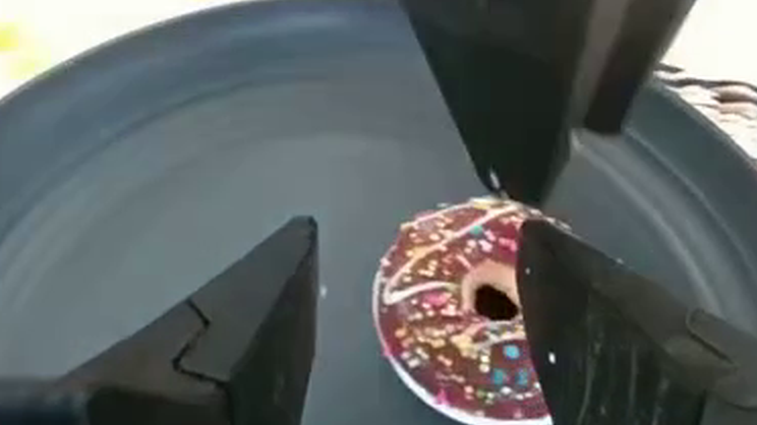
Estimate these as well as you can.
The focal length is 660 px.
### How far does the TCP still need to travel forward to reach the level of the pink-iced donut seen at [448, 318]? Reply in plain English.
0.8 centimeters forward.

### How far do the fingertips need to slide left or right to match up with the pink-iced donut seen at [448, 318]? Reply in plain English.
Close to 0.6 centimeters to the right.

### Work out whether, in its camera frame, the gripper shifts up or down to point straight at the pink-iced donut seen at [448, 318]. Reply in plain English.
Down, as the camera sees it.

